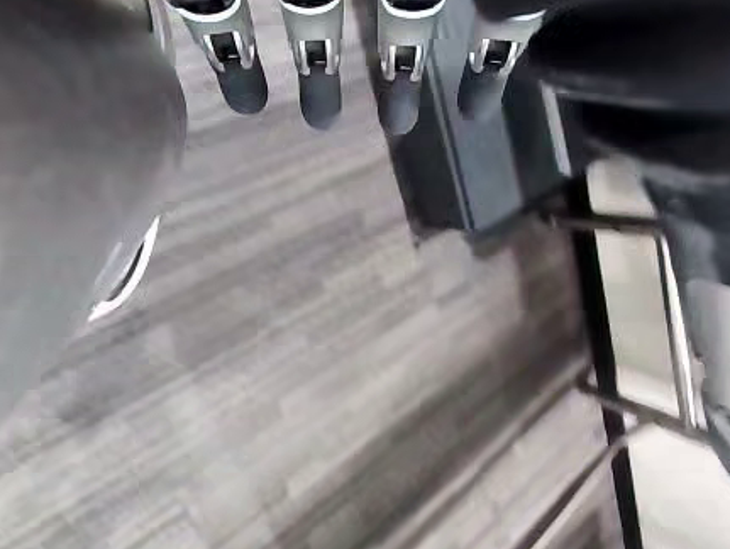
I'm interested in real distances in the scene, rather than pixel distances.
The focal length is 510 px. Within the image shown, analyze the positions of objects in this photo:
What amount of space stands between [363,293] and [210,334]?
219mm

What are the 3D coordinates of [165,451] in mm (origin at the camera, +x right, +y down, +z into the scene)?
(-237, 210, 642)

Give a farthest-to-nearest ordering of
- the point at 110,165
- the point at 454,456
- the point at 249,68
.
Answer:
the point at 454,456 → the point at 249,68 → the point at 110,165

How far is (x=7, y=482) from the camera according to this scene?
1.856 ft

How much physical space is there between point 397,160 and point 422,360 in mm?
314

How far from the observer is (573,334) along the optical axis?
984 millimetres

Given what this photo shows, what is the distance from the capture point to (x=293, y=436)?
72.6 cm

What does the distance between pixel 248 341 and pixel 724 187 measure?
0.65m

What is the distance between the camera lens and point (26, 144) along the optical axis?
0.09 metres

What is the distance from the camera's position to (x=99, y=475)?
60.8 centimetres

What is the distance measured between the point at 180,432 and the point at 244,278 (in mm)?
199

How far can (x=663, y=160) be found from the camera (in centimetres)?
7.0

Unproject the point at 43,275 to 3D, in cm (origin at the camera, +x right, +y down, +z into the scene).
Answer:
(-5.8, 0.0, 9.6)

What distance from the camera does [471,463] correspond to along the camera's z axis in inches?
35.29

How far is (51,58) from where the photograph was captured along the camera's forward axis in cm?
9.1

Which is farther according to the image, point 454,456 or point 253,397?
point 454,456

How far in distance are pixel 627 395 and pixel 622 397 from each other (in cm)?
1.1

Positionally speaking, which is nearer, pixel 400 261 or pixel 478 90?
pixel 478 90

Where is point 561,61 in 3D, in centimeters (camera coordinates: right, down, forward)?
(2.8, -3.0, 7.1)

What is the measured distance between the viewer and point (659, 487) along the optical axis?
3.766ft

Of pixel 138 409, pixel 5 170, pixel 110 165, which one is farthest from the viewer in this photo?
pixel 138 409

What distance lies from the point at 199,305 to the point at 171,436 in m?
0.16

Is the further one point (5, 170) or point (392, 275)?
point (392, 275)
